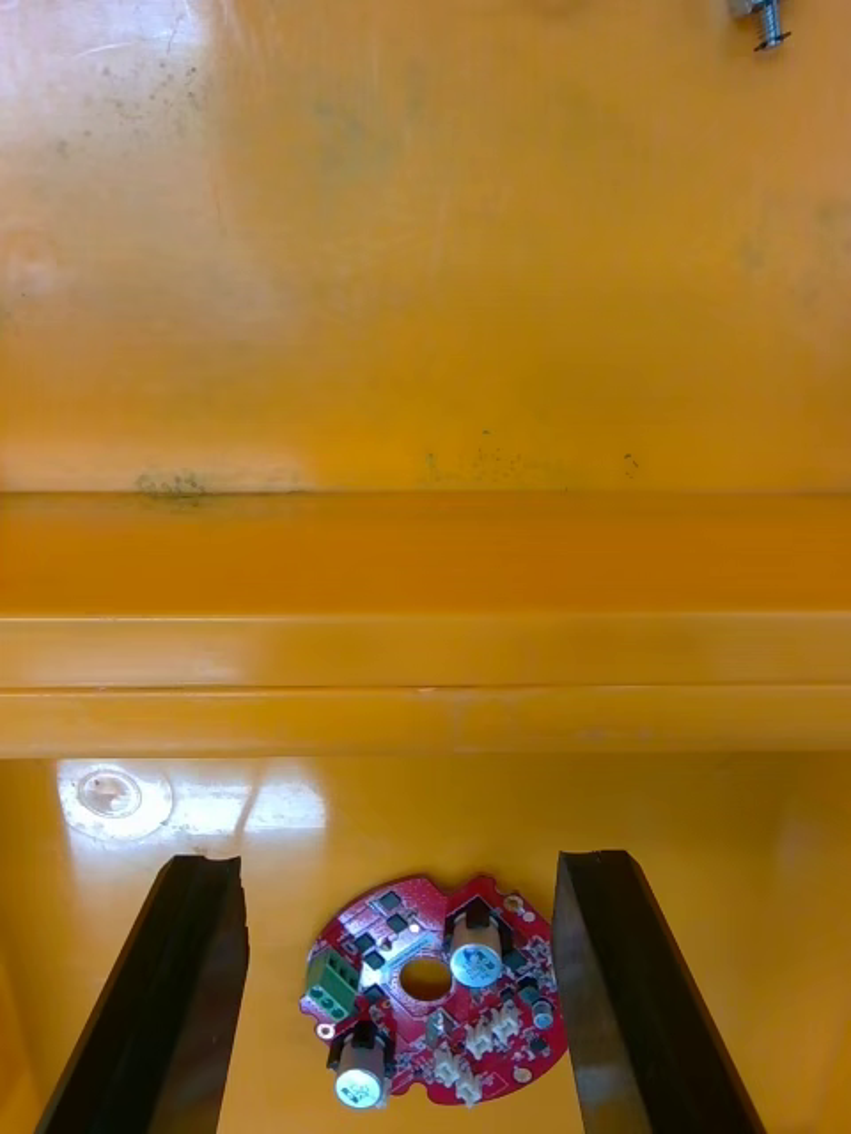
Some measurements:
Width-wise, the green terminal block comes in at 0.8 inches.
The depth of the round red circuit board is 9.1 inches.
The green terminal block sits 8.7 inches from the camera.
